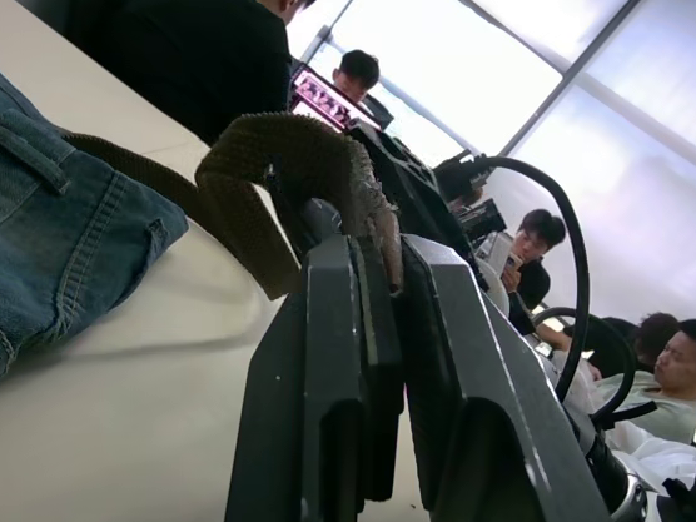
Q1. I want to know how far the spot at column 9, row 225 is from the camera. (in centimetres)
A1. That's 26.2 cm.

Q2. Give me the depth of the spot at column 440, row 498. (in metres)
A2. Depth: 0.068 m.

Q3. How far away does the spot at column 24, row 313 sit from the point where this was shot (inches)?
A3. Roughly 8.8 in from the viewpoint.

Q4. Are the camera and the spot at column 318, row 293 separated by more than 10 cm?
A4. No

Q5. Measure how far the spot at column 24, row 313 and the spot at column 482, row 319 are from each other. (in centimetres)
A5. My estimate is 22.9 cm.

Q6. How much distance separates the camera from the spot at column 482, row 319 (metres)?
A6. Depth: 0.068 m.

